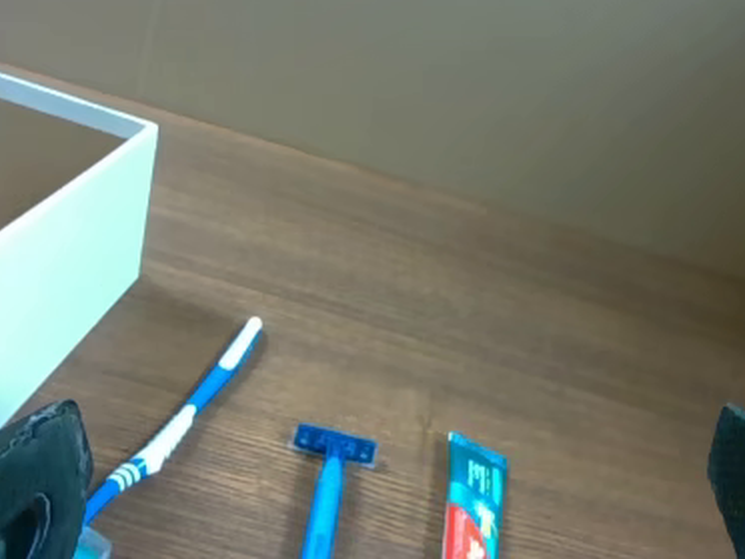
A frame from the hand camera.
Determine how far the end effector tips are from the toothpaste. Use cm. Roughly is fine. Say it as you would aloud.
Twenty-five centimetres.

